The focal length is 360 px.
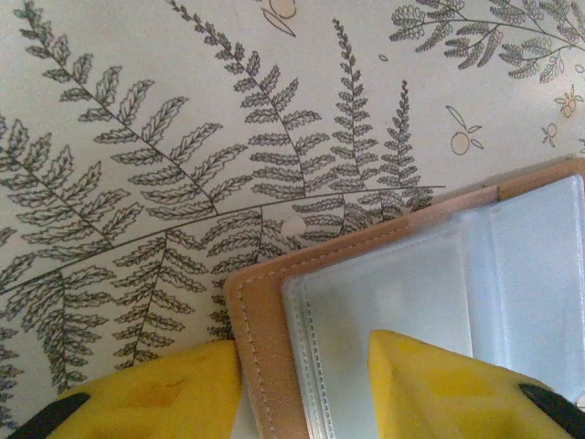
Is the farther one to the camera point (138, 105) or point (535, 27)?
point (535, 27)

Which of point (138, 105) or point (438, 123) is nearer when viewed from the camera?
point (138, 105)

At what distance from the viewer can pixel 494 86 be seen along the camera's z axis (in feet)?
0.416

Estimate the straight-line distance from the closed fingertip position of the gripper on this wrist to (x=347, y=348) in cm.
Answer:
1.7

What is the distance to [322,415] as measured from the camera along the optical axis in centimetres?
10.3

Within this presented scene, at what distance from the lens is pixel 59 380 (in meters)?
0.078

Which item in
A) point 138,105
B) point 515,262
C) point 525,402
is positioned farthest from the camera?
point 515,262

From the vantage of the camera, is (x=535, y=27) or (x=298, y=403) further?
(x=535, y=27)

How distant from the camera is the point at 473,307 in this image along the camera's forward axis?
0.407 ft

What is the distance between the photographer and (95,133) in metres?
0.077

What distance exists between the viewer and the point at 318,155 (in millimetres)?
100

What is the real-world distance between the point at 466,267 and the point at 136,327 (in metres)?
0.103

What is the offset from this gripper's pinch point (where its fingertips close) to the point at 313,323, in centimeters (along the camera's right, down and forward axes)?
(0.3, -0.6, 0.5)

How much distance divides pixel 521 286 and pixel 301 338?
9.1 centimetres

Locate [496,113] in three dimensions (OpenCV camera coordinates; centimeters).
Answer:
(7.3, -3.9, 12.8)

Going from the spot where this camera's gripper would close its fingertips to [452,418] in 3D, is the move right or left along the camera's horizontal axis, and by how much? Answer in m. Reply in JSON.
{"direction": "right", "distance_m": 0.024}

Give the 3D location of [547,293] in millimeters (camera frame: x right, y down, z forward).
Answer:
(100, 29, 140)

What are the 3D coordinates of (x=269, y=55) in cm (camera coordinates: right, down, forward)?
(-0.7, -4.2, 9.1)

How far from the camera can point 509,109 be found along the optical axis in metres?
0.131

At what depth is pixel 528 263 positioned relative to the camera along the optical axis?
134mm

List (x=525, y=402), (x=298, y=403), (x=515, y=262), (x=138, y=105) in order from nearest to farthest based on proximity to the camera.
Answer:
(x=525, y=402) → (x=138, y=105) → (x=298, y=403) → (x=515, y=262)

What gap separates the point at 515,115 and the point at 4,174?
0.157 m

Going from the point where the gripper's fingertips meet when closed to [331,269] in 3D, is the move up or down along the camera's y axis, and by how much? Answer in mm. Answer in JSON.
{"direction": "up", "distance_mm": 21}

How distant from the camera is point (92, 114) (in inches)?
3.00

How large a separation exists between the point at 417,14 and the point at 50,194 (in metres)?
0.113

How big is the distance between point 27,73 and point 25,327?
5.2 centimetres

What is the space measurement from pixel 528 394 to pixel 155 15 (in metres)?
0.106
